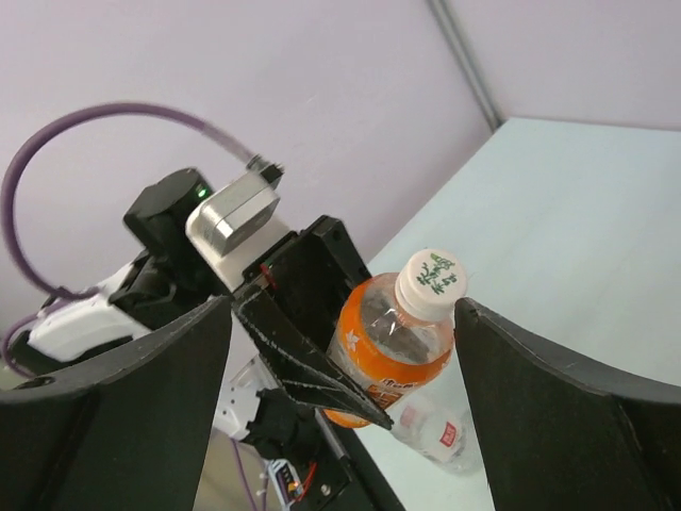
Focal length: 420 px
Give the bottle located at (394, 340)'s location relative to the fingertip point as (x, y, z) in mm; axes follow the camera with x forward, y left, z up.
(69, -27, -26)
